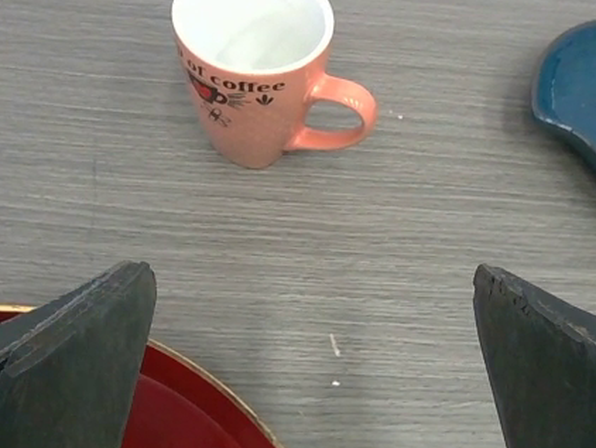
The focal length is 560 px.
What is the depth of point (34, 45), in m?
0.328
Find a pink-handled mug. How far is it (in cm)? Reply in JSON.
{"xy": [254, 24], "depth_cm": 24.9}
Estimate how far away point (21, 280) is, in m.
0.258
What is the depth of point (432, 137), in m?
0.328
